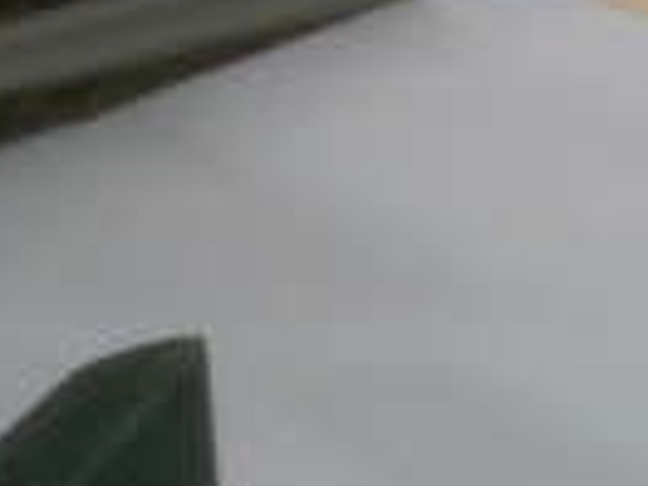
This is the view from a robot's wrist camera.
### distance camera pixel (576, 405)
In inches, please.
approx. 11.6 inches

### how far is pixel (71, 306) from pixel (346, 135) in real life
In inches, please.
approx. 5.2 inches

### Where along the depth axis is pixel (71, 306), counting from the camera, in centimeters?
approx. 34.5 centimeters

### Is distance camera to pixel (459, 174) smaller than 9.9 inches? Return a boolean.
false

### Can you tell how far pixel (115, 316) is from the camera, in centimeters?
approx. 33.9 centimeters

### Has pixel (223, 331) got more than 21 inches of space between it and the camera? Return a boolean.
false

